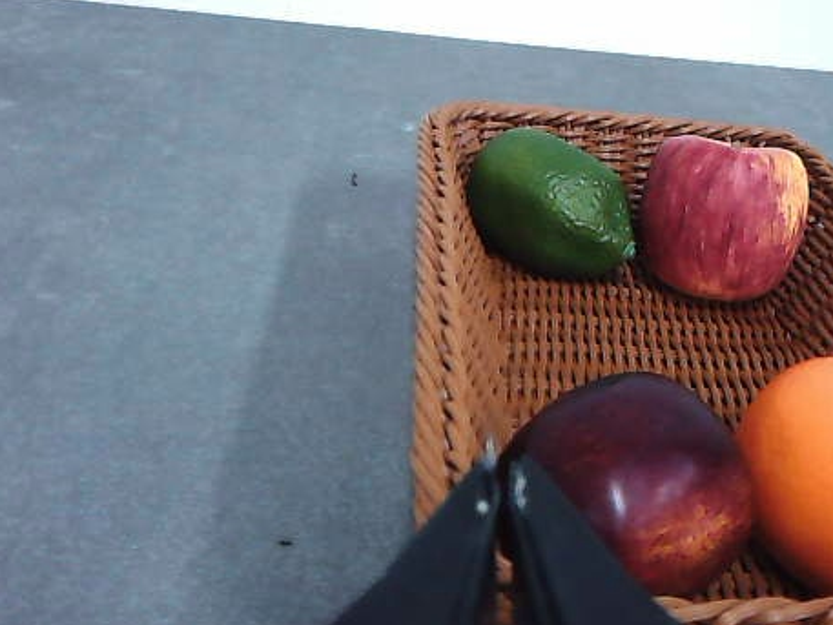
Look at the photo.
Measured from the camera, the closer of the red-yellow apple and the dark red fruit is the dark red fruit.
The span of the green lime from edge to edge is 0.058 metres.
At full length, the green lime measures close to 0.082 metres.
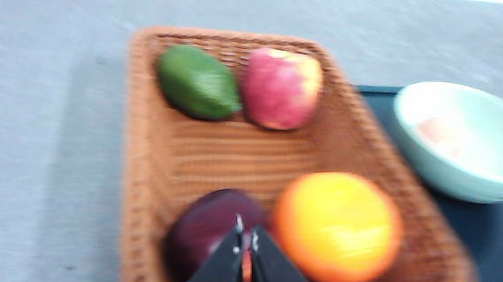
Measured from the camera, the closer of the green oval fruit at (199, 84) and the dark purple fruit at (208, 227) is the dark purple fruit.
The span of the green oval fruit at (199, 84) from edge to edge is 0.057 metres.
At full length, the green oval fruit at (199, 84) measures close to 0.084 metres.
